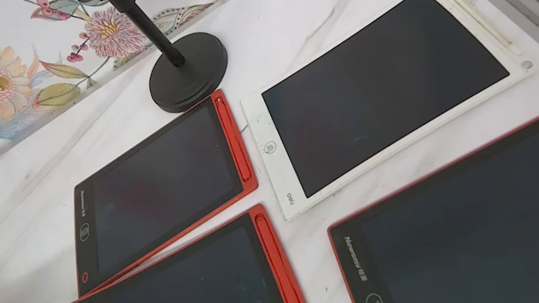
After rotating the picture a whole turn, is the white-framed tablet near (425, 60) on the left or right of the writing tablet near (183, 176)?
right
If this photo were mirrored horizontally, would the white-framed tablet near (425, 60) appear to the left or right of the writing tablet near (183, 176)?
left
